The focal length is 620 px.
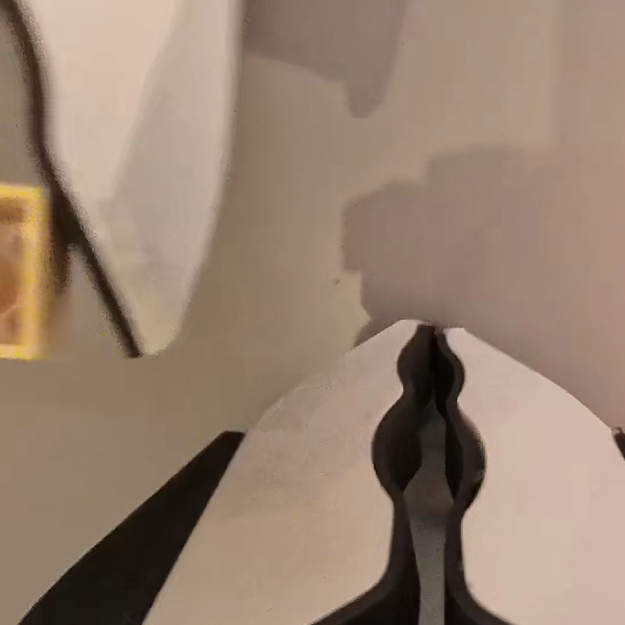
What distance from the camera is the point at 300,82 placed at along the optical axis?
13.9cm

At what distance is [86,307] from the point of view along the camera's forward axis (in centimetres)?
17.0

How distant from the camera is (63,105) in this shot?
0.06m

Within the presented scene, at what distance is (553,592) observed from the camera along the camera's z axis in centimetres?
6.4

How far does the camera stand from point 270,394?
16.0cm

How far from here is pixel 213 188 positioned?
0.240 feet

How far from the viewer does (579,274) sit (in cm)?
12.9

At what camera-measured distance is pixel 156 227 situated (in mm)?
69

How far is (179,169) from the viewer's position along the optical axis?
6.9 cm
